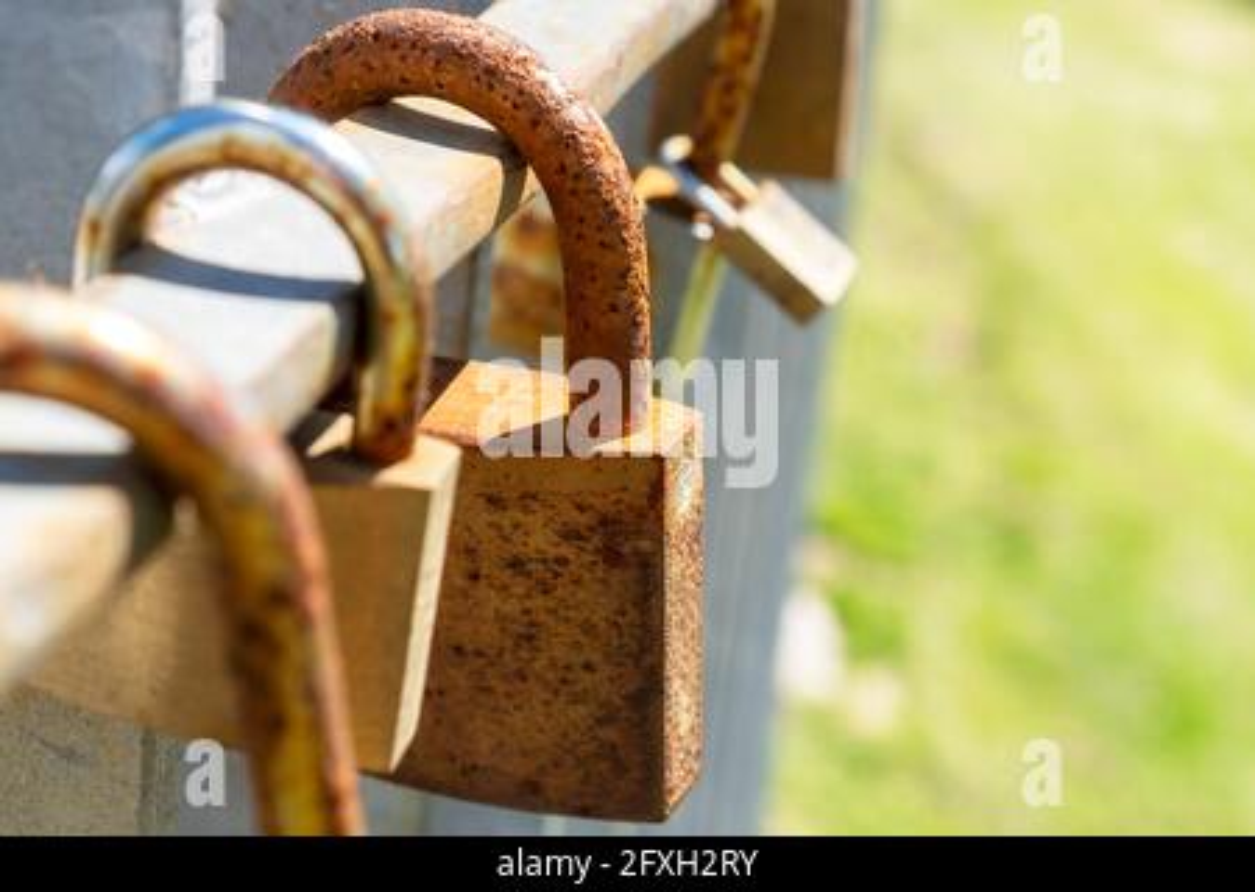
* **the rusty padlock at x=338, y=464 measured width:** 3.7 centimeters
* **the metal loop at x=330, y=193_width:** 3.1 centimeters
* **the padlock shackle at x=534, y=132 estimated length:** 4.8 centimeters
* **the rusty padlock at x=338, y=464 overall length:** 6.1 centimeters
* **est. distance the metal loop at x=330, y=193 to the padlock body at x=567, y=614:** 10.8 centimeters
